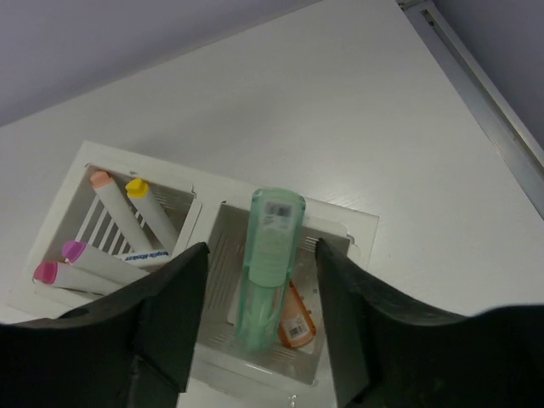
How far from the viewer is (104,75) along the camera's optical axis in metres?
0.399

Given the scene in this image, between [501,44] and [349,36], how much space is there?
15.5cm

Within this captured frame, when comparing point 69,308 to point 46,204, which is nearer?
point 69,308

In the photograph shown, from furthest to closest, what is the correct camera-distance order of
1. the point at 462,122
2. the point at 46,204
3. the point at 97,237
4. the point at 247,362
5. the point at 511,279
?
1. the point at 46,204
2. the point at 462,122
3. the point at 511,279
4. the point at 97,237
5. the point at 247,362

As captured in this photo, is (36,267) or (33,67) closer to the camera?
(36,267)

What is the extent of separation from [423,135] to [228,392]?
0.289m

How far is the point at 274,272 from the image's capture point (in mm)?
170

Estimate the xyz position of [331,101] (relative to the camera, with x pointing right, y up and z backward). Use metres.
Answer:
(0.061, 0.110, -0.353)

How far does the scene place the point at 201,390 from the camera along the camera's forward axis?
0.925ft

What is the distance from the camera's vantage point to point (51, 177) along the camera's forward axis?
363mm

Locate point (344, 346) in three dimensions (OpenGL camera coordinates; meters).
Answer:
(0.020, -0.039, -0.094)

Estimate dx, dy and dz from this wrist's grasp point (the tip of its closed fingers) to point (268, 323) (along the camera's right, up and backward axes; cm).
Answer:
(0.2, -4.2, -2.6)

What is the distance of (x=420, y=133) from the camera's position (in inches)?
13.07

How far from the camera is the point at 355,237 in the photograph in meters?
0.177

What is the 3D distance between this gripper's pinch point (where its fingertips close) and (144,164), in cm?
10.1

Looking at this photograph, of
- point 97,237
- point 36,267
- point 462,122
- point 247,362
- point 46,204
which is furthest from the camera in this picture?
point 46,204

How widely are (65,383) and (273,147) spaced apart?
0.305 metres

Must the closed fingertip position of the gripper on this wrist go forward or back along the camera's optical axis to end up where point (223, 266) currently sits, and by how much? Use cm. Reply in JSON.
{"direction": "forward", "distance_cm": 6.3}

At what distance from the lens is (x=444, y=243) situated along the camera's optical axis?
298mm

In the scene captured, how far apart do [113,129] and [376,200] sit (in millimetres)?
293

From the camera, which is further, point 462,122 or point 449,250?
point 462,122

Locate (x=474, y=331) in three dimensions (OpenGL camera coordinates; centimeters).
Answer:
(2.3, -1.4, -3.9)

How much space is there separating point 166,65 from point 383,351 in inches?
16.28

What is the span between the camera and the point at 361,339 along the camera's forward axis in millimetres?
76

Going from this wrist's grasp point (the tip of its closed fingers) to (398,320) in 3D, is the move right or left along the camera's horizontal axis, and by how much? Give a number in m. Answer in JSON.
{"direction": "right", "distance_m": 0.029}

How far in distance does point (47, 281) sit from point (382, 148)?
29.3cm

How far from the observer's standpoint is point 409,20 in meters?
0.393
